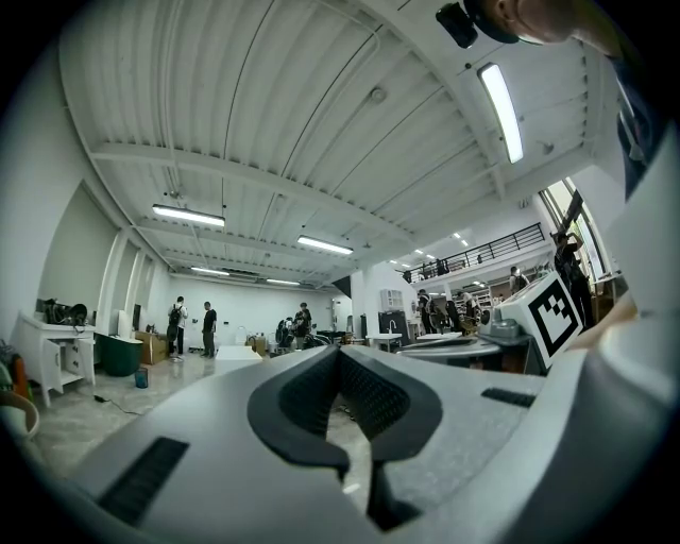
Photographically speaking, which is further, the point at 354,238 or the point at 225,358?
the point at 354,238

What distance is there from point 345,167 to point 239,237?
2649 mm

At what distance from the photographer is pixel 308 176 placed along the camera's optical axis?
1859 millimetres

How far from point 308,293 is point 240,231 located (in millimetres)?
3085

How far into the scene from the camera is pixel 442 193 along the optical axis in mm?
2120

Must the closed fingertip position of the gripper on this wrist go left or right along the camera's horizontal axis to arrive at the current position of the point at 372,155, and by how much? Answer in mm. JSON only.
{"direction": "right", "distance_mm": 392}

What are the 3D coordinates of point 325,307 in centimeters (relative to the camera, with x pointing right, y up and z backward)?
(-40.5, -136.2, -543.1)

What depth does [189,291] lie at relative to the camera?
12.943 ft

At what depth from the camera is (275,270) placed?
16.415 feet

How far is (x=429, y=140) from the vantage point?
1.33 m

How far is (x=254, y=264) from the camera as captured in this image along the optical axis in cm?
466.8

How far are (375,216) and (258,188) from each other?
191.3 cm

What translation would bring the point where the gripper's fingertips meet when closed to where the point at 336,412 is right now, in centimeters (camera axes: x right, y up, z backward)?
(-2.1, -174.8, -148.2)

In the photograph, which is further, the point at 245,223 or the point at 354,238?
the point at 354,238

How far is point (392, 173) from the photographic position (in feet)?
6.01

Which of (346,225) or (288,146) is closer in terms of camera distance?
(288,146)

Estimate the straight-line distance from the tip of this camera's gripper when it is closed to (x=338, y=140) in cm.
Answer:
189.7

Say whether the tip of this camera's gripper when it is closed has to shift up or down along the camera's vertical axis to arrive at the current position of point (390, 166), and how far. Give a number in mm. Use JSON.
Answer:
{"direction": "up", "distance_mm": 1307}

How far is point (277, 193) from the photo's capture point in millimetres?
2090

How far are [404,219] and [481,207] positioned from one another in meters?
1.45

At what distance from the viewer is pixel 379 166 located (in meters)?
1.73

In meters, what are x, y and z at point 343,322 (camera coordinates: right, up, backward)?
(0.207, -1.773, -5.066)

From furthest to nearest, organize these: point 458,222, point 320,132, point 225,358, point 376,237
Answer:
point 376,237
point 458,222
point 225,358
point 320,132

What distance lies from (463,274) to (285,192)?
246.69 inches

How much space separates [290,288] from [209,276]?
2.77 m

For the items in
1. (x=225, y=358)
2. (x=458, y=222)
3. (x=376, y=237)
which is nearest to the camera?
(x=225, y=358)

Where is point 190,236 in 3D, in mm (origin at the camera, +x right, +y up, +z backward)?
(-2911, 635, -2494)
